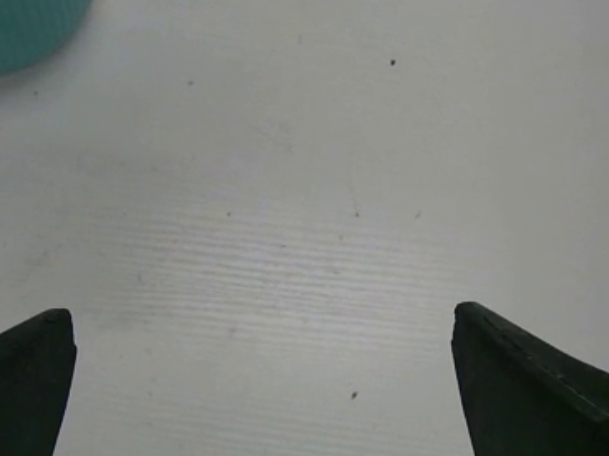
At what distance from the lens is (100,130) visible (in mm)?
365

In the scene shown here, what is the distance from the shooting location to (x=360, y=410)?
351 mm

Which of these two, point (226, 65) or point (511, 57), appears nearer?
point (226, 65)

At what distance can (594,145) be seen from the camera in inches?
16.90

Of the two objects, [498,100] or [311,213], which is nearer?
[311,213]

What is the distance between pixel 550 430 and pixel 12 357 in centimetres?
8.9

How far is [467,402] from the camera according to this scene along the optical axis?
13.7 cm

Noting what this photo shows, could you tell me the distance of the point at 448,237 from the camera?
390 mm

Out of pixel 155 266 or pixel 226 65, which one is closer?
pixel 155 266

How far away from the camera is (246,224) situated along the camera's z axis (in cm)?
36.7

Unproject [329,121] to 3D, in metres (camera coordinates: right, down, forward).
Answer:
(0.015, -0.064, 0.395)

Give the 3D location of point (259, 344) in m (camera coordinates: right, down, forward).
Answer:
(-0.024, 0.062, 0.350)

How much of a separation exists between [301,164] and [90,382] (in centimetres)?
16.6

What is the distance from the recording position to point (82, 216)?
0.350 m

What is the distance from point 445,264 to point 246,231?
0.117 metres

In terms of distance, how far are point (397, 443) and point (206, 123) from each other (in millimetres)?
207

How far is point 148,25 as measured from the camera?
389mm

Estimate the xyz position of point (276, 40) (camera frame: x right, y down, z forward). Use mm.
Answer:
(-18, -115, 404)

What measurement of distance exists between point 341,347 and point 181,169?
0.133 meters

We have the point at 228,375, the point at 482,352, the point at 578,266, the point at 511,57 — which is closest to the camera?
the point at 482,352

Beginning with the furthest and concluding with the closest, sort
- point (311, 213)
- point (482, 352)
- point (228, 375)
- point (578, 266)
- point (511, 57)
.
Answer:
1. point (511, 57)
2. point (578, 266)
3. point (311, 213)
4. point (228, 375)
5. point (482, 352)

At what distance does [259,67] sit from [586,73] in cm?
22.2

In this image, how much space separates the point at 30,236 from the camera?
1.121ft
